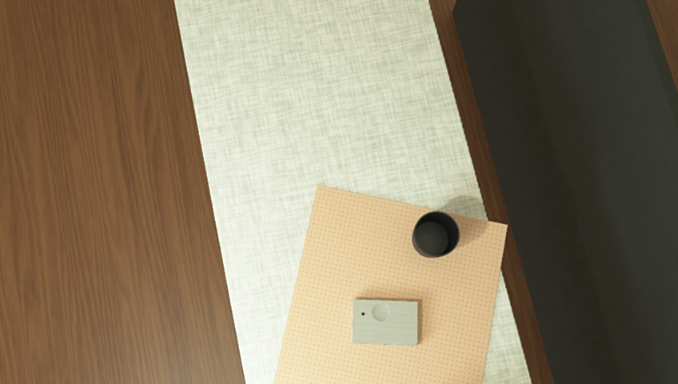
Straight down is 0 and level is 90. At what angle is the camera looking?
11°
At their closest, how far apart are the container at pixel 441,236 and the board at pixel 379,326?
8.2 cm
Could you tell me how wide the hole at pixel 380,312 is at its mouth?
3.2 cm
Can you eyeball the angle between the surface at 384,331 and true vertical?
90°
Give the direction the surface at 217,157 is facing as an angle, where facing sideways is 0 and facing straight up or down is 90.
90°
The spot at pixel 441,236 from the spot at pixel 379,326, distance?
20.4 cm
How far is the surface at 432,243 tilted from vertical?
90°
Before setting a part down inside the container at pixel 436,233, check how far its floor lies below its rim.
7.8 cm
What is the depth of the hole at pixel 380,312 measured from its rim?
0.7 cm
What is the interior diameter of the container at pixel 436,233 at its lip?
7.5 cm
